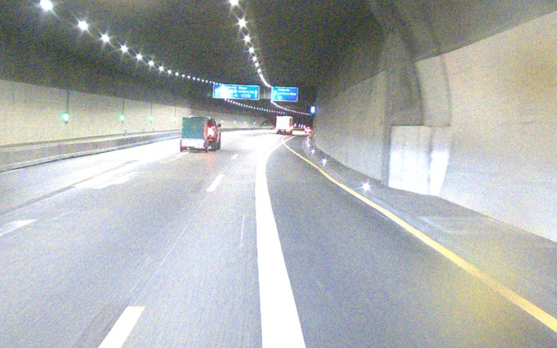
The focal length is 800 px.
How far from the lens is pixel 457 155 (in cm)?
1680

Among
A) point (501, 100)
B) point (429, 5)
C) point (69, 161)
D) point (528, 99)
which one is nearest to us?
point (528, 99)

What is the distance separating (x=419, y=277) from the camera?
8.19 meters

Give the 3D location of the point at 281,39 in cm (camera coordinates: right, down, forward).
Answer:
(11, -559, 3447)

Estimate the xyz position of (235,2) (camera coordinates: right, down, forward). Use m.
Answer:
(-1.24, -4.77, 23.05)

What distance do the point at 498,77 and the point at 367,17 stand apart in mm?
12681

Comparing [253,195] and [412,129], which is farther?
[412,129]

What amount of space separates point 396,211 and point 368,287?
700 centimetres

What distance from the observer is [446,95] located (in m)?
17.8

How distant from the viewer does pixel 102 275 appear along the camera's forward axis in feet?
26.3

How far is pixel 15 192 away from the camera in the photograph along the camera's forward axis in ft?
54.8

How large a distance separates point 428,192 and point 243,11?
11.1 meters

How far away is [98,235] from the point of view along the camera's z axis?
10.8 m

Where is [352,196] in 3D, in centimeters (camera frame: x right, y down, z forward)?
(162, 48, 1755)

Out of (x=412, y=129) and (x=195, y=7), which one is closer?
(x=412, y=129)

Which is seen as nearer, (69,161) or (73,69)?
(69,161)

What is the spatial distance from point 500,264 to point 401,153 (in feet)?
36.2

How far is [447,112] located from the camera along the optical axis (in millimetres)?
17875

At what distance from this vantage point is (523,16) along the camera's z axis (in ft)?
39.1

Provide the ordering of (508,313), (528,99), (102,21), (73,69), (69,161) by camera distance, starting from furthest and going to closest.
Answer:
(73,69) > (102,21) > (69,161) > (528,99) > (508,313)

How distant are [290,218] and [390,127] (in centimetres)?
805

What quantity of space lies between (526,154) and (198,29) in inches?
846

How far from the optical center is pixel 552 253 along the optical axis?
9408 millimetres
